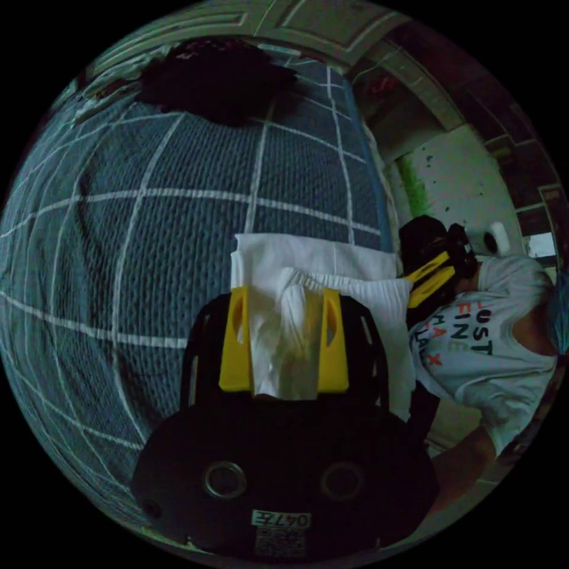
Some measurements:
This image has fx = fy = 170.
the point at (317, 166) to the point at (221, 191) depth separation = 63 millimeters
depth of the blue checked bed at (148, 237) = 178 millimeters
lens-to-white pants distance = 227 millimeters
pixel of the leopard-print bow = not in the image
